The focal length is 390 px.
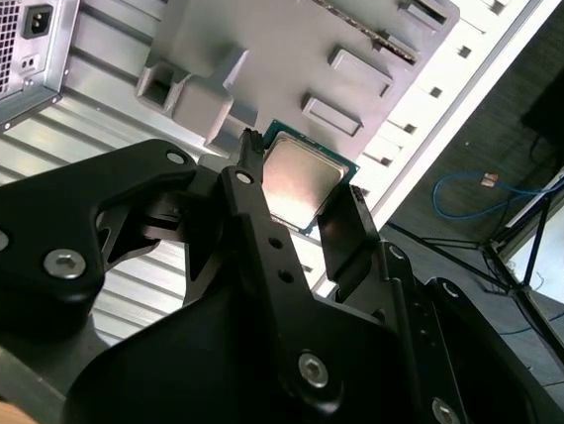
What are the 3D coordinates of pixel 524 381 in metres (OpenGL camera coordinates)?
(0.055, -0.038, -0.090)

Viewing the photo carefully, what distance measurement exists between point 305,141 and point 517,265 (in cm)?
146.4

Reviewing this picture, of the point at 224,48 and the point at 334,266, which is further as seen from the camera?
the point at 224,48

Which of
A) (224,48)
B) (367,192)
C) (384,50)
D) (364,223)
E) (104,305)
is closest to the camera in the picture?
(364,223)

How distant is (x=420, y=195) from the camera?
1.384 m

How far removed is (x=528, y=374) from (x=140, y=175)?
103mm

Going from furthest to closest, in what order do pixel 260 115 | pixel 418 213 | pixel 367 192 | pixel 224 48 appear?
pixel 418 213, pixel 367 192, pixel 260 115, pixel 224 48

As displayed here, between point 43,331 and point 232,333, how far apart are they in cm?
3.1

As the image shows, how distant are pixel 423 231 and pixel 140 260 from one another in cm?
121.1

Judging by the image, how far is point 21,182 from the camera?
0.074 m

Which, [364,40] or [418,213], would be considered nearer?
[364,40]

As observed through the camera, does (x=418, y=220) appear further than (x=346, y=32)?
Yes

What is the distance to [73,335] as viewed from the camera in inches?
2.55

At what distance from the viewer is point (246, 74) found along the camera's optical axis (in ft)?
1.144

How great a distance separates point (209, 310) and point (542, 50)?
137.2cm

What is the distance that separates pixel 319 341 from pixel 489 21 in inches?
14.10

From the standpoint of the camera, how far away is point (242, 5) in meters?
0.319

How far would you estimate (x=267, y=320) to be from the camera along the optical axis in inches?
2.71

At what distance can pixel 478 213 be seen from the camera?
1.413 metres

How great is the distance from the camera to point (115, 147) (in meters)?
0.396

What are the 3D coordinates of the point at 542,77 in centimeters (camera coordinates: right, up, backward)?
(76.5, 39.4, -115.4)

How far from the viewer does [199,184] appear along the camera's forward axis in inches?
4.29

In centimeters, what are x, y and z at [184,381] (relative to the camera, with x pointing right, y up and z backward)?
(-1.5, -2.6, -5.9)
